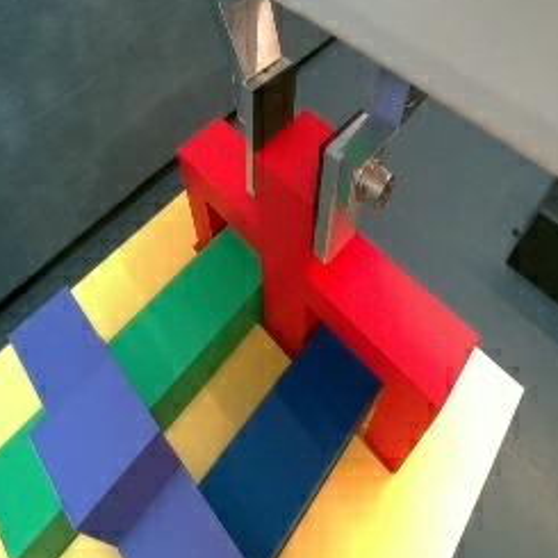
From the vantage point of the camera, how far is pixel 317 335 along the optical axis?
0.180 metres

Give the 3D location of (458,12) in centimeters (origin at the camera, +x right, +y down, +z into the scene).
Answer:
(2.8, -3.2, 5.6)

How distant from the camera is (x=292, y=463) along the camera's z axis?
0.508 feet

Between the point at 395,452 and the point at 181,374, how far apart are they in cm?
10.5

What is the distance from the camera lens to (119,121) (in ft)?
1.033

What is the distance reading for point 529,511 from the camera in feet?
0.724

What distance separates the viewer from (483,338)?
272 millimetres

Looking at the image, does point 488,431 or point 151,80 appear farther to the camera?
point 151,80

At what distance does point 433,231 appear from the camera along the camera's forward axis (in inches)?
12.52

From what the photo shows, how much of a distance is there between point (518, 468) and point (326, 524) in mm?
146

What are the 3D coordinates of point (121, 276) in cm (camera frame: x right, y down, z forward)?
(-10.2, -0.1, 22.9)

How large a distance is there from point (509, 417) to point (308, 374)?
114 millimetres

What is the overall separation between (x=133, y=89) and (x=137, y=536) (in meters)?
0.288

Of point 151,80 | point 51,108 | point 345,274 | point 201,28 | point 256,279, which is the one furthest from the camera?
point 201,28

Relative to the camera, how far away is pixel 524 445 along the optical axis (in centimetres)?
23.8

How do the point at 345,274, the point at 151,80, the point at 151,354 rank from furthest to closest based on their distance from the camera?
the point at 151,80 > the point at 151,354 > the point at 345,274

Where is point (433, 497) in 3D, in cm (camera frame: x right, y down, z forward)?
(7.6, 8.1, 17.4)

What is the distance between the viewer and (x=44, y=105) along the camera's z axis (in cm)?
28.4

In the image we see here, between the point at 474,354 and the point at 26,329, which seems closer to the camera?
the point at 26,329

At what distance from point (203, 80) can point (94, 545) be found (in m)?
0.309

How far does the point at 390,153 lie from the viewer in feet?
1.191

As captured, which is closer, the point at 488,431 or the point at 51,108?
the point at 488,431
